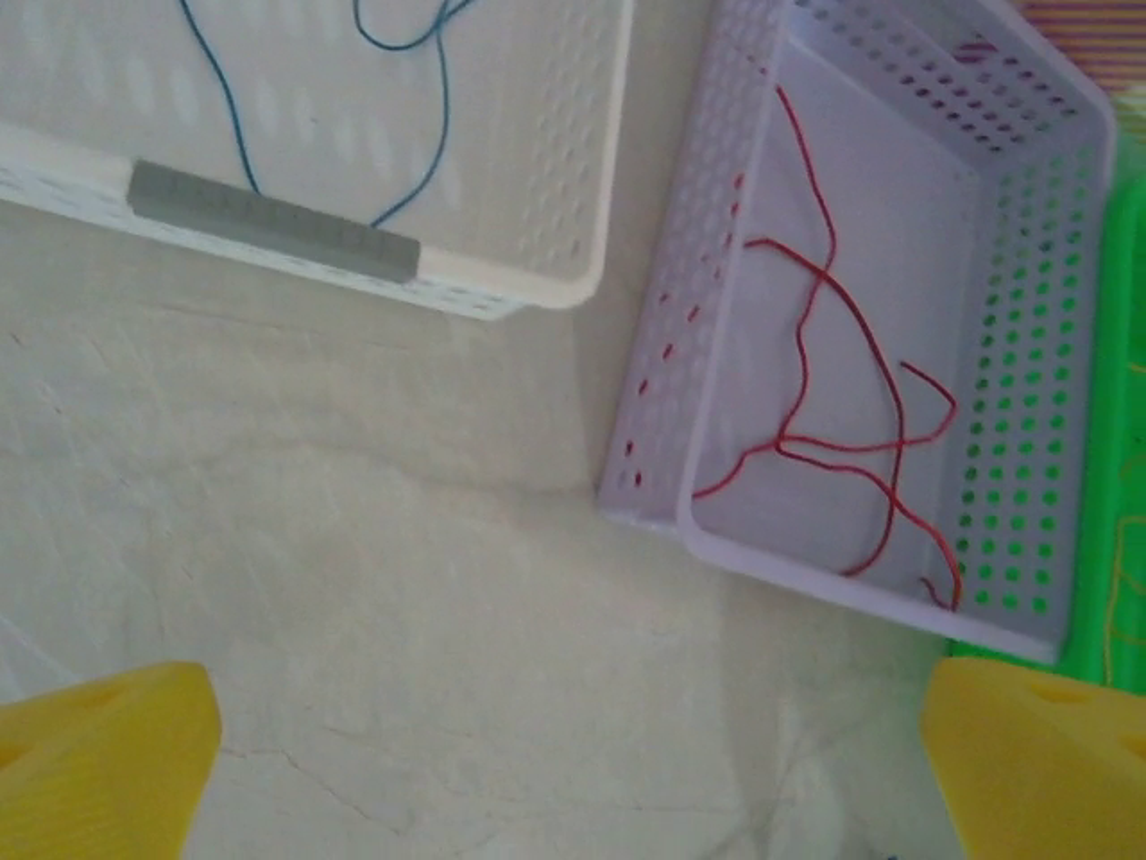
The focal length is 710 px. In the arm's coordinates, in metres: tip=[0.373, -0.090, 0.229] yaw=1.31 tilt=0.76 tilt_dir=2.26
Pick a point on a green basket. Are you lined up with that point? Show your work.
Green basket: pixel (1103, 653)
Spot straight below the gripper: (309, 591)
Gap right in the picture ≈ 0.350 m
Gap up in the picture ≈ -0.039 m
Picture right, in the arm's axes = (cos(yaw), sin(yaw)) = (cos(1.31), sin(1.31)) = (0.258, 0.966)
Picture up, in the arm's axes = (-sin(yaw), cos(yaw)) = (-0.966, 0.258)
Move = gap right * picture right + gap up * picture up = 0.350 * (0.258, 0.966) + (-0.039) * (-0.966, 0.258) = (0.128, 0.328) m
New position = tip + move = (0.373, -0.090) + (0.128, 0.328) = (0.501, 0.238) m
Length of the move = sqrt(0.128^2 + 0.328^2) = 0.352 m
Lined up (within 0.02 m)? 0.352 >= 0.02, so no
